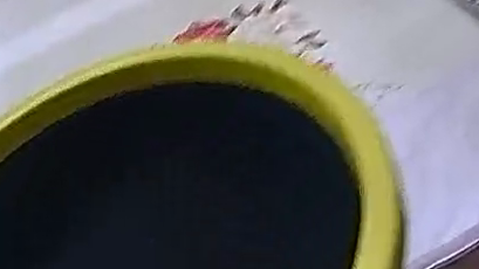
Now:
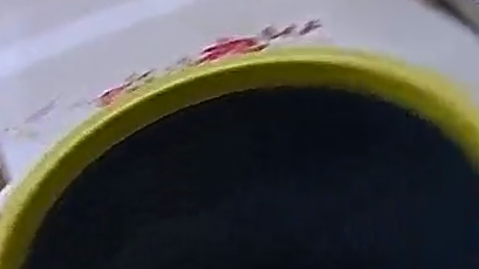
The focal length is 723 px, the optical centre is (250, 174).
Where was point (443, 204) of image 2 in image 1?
[328, 191]
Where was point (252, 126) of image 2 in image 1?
[140, 126]
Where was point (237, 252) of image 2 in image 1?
[148, 251]
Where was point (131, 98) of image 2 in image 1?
[17, 111]
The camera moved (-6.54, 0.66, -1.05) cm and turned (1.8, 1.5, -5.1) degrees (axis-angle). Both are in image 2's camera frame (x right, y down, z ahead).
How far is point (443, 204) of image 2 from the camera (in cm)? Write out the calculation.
In image 1: (328, 191)
Lens distortion: too large to triangulate
Estimated depth ~ 32.9 cm
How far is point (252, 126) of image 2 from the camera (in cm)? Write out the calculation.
In image 1: (140, 126)
Lens distortion: small
With the camera's turn undone = (140, 126) rotated by (-1.8, -1.5, 5.1) degrees = (125, 138)
Shift in x = 125 - 252 = -127 px
Pixels from centre = 125 - 250 = -125 px
Depth = (focal length * move right - pixels from centre * move ahead) / shift = (723 * (-6.54) - (-125) * (-1.05)) / (-127) = (-4728.42 - 131.25) / (-127) = -4859.67 / (-127) = 38.3 cm
